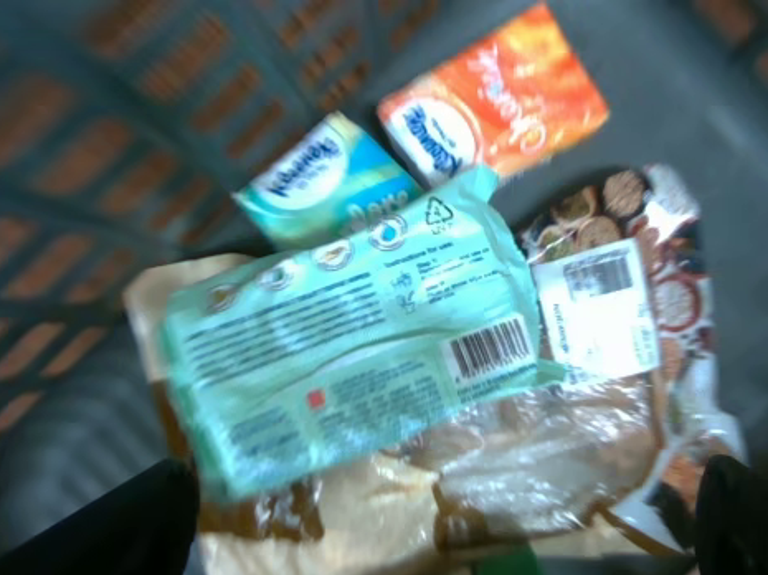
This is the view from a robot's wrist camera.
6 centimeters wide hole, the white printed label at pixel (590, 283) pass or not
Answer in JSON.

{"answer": true}

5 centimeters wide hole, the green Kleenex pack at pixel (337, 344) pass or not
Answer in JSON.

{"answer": false}

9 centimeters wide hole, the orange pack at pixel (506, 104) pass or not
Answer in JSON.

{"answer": true}

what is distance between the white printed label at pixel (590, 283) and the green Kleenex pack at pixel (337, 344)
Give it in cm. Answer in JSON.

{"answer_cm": 9.4}

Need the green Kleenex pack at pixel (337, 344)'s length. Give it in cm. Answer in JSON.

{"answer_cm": 12.6}

